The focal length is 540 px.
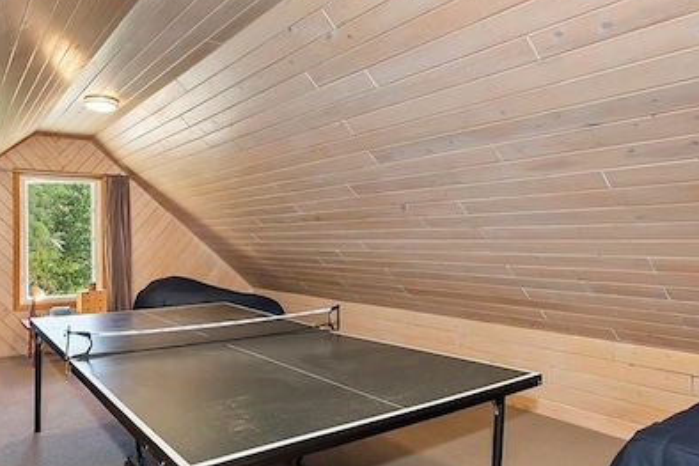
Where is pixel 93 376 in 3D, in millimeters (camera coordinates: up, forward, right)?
(-608, 2135, -1086)

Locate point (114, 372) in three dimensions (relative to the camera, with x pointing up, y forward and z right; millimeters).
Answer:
(-612, 2214, -1027)

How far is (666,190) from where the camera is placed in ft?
7.83

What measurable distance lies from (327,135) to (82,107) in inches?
88.7

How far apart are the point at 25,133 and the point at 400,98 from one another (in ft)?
12.2

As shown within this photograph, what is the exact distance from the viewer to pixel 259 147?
3.52 m

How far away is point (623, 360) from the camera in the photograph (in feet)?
12.4

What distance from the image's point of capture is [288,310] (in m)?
6.50

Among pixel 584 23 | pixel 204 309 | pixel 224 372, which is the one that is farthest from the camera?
pixel 204 309

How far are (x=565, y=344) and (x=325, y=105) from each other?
2531mm

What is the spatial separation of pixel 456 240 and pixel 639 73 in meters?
1.64

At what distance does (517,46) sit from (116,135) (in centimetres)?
403

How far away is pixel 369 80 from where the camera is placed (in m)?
2.47

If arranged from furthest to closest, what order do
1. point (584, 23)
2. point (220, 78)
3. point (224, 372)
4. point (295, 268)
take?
point (295, 268), point (220, 78), point (224, 372), point (584, 23)

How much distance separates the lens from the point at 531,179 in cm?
266

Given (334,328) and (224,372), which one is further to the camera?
(334,328)

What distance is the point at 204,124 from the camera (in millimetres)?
3615

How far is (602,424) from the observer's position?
153 inches

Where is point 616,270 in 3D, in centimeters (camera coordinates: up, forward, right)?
(-20, 308, 139)

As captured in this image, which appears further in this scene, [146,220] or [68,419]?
[146,220]

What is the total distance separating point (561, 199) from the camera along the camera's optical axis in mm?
2702

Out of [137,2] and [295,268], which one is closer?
[137,2]

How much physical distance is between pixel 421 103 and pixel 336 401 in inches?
53.2
